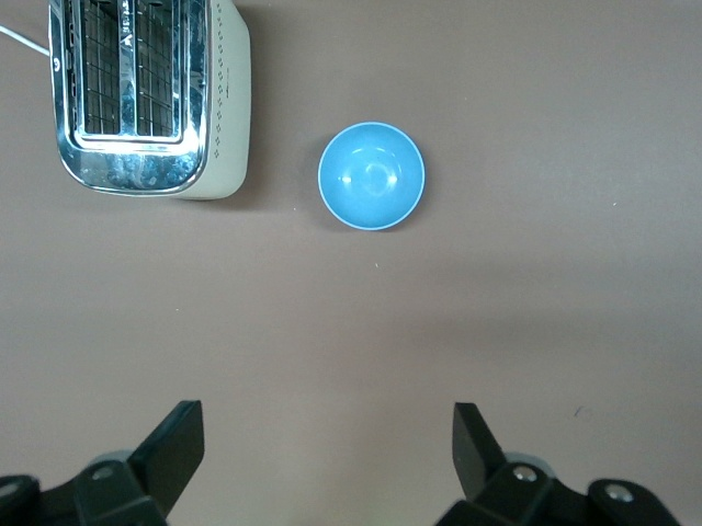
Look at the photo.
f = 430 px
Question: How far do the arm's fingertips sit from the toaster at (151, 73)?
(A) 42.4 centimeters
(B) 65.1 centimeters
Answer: (A) 42.4 centimeters

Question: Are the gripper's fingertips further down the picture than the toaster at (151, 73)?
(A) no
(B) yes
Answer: (B) yes

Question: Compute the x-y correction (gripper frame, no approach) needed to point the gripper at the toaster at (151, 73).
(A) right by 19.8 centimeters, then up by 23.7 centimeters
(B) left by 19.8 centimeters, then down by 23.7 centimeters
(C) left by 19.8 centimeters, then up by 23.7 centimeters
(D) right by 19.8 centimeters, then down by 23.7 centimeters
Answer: (C) left by 19.8 centimeters, then up by 23.7 centimeters

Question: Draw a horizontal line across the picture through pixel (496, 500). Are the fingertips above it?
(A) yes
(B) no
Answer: (A) yes

